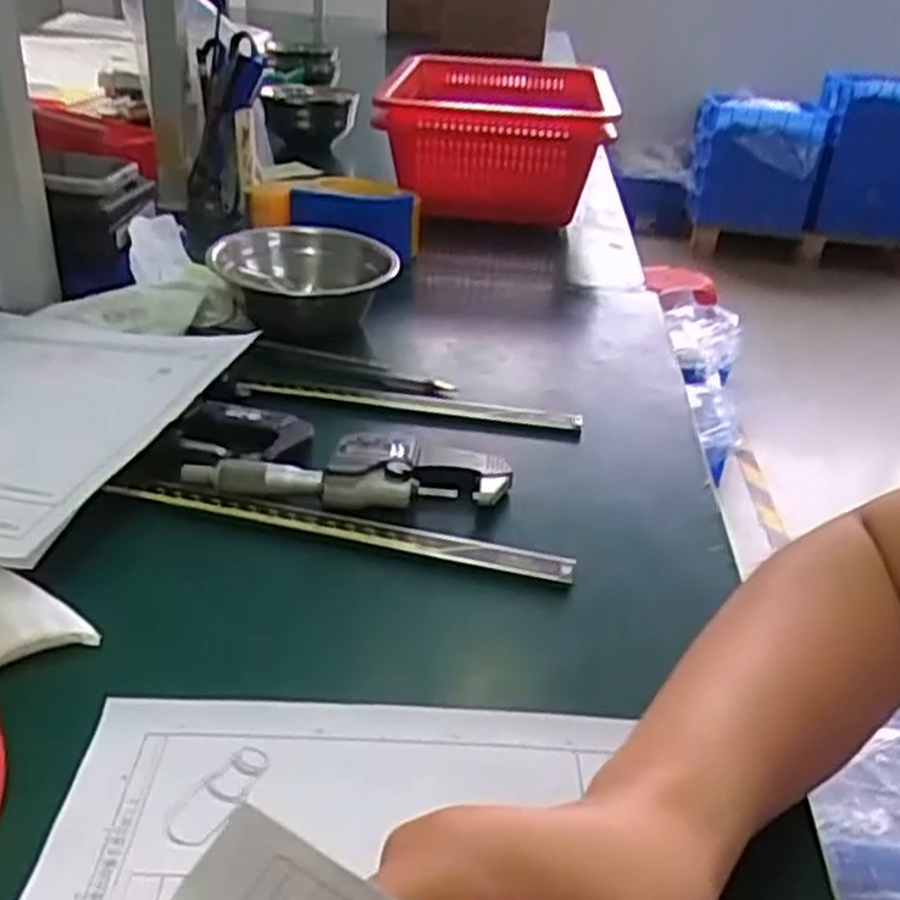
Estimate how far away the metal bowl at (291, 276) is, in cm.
64.9
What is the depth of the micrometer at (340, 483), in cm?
46.9
